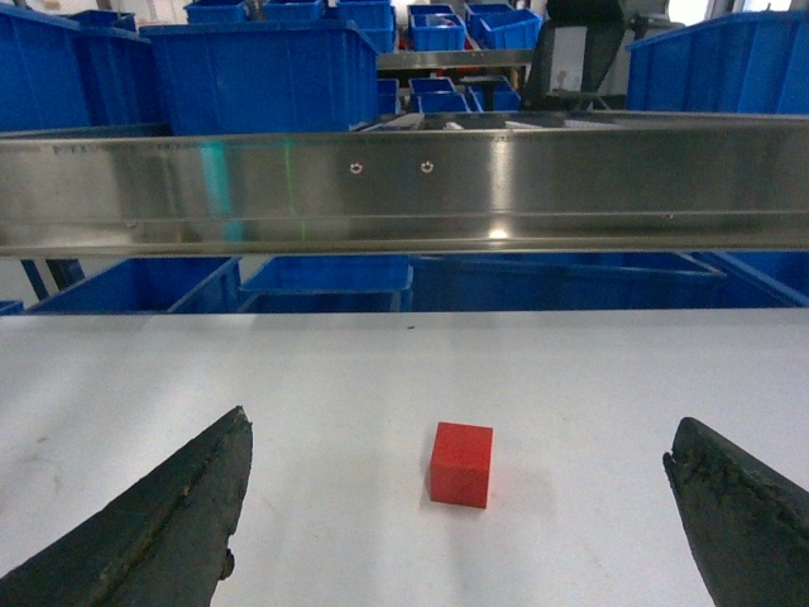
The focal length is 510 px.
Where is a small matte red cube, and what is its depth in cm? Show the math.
Pixel: (460, 464)
Opposite edges: (456, 503), (465, 424)
Size in the image = sqrt((465 - 456)**2 + (503 - 424)**2) = 80 px
Actual size ~ 4.8 cm
Depth = focal length * actual size / size in the image = 510 * 4.8 / 80 = 30.6 cm
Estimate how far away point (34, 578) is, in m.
0.061
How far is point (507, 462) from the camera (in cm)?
34.5
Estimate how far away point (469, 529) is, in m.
0.302
